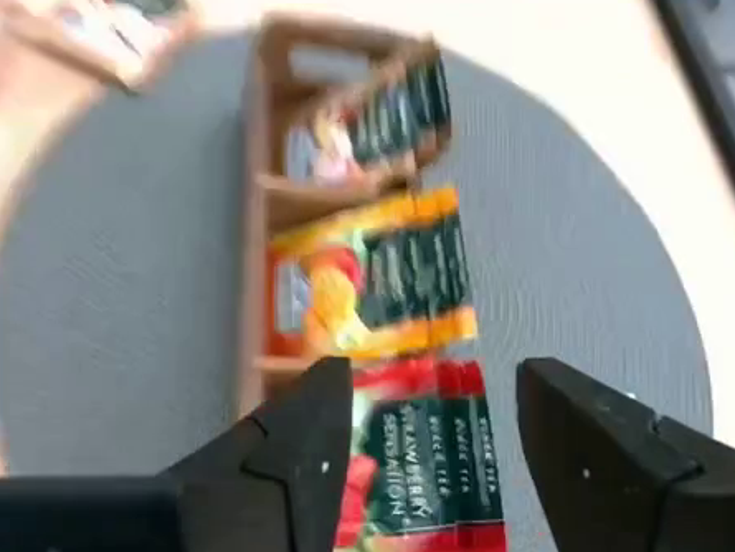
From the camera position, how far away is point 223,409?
8.88 inches

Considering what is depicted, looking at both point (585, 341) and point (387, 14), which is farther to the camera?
point (387, 14)

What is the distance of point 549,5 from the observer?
440 millimetres

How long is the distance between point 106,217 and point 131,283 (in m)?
0.036

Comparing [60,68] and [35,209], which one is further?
[60,68]

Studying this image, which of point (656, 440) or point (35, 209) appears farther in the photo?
point (35, 209)

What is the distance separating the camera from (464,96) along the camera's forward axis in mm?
357

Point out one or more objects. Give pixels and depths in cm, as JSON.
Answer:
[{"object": "red packets", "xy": [420, 471], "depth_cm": 17.1}]

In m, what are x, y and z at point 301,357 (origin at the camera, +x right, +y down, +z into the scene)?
(-0.025, 0.032, 0.208)

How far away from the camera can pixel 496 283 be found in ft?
0.966

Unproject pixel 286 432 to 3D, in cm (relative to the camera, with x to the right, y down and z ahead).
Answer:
(-1.1, 2.0, 7.0)

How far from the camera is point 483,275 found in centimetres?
29.5

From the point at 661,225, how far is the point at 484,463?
0.270 meters

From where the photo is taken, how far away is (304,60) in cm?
25.7

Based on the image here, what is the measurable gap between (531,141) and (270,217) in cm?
20.6

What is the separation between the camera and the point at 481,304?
0.286 m

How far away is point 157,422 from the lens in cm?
21.6
